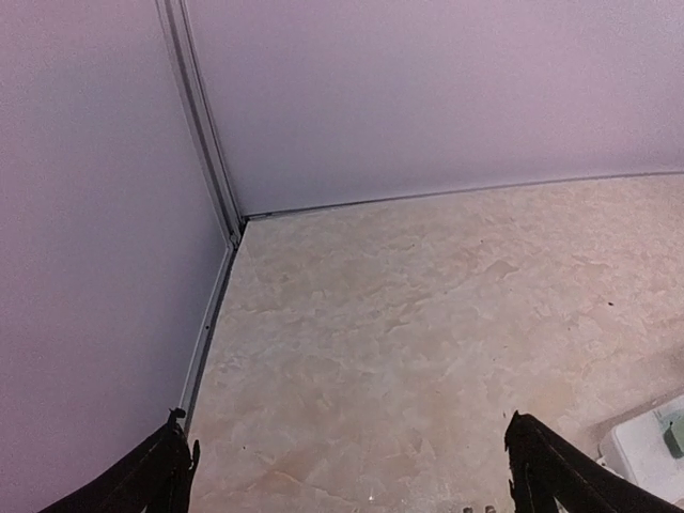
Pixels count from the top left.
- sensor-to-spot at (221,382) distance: 33.8 cm
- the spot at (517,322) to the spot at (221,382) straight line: 29.6 cm
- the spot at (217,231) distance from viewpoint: 57.1 cm
